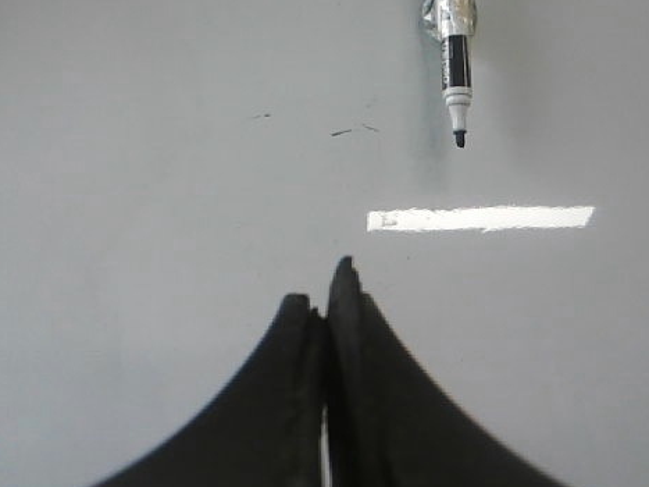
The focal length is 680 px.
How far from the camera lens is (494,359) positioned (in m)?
0.359

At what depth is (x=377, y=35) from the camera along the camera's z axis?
1.220 feet

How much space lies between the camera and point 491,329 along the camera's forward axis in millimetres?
360

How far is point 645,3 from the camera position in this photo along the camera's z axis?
0.371 meters

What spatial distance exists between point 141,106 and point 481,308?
0.698 feet

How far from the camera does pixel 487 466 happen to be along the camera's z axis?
71mm

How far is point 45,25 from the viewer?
37.4 centimetres

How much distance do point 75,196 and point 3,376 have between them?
0.321 feet

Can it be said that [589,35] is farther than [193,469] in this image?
Yes

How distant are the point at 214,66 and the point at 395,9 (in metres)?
0.106

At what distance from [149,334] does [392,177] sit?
0.152 meters

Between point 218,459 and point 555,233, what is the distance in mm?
323

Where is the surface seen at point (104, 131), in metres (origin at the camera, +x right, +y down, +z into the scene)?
(-0.119, -0.061, 0.369)

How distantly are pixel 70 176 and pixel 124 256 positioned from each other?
0.174 ft

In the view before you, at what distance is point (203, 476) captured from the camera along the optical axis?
6.6cm

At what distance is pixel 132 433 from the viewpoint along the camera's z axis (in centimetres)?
35.9

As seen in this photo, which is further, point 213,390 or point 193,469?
point 213,390

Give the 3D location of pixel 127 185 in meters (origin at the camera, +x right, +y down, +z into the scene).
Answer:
(-0.106, -0.031, 0.367)

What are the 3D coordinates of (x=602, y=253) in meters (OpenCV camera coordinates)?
(0.147, 0.005, 0.362)

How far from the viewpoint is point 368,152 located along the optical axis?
36.7 cm
